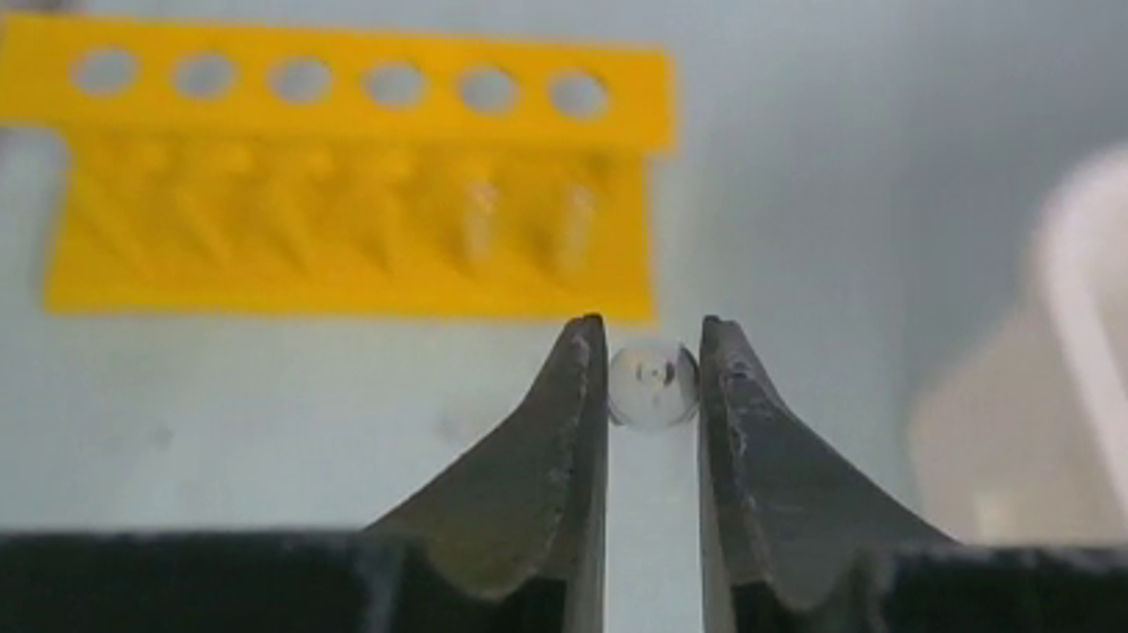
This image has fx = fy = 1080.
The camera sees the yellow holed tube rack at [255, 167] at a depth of 40.8 cm.
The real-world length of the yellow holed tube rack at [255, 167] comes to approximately 21.6 cm.
